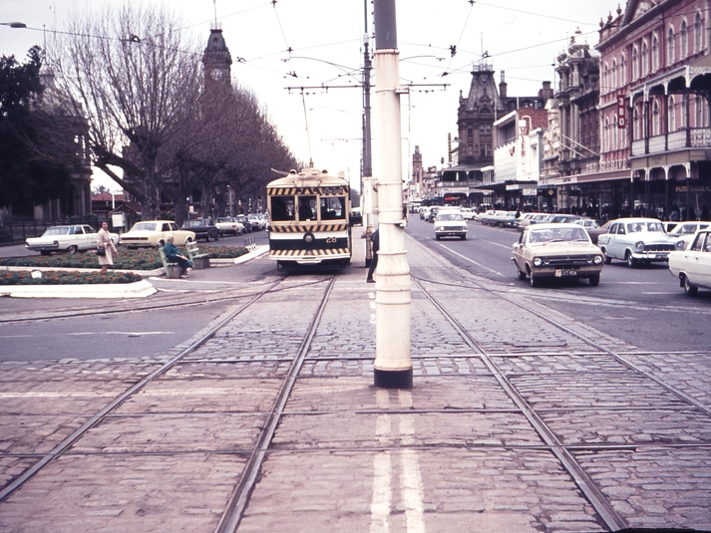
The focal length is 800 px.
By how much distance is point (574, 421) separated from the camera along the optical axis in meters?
6.94

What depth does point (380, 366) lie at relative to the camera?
826 centimetres

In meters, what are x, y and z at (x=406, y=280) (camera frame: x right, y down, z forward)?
(0.51, 0.14, 8.08)

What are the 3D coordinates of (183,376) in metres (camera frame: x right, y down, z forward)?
(-1.99, 1.28, 9.37)

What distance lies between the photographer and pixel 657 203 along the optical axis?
1829 inches

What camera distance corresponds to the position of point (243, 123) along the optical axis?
5373 centimetres

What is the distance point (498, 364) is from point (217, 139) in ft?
126

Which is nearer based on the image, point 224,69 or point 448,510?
point 448,510

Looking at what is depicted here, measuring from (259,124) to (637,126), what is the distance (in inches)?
1143

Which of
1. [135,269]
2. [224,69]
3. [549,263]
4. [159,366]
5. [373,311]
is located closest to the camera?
[159,366]

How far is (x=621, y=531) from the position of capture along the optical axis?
4493mm

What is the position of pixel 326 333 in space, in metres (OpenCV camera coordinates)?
(-0.45, 1.05, 12.58)

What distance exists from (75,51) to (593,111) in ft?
143

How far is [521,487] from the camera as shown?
532 centimetres

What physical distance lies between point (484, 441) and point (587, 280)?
16755 mm

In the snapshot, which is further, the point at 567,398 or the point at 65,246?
the point at 65,246

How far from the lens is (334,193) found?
995 inches

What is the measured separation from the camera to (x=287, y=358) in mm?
10405

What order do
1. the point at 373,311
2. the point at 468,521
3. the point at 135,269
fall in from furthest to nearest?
1. the point at 135,269
2. the point at 373,311
3. the point at 468,521

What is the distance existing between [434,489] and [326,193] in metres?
20.3

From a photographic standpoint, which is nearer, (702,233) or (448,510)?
(448,510)

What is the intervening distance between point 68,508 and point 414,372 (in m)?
4.89

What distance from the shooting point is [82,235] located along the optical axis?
39519mm
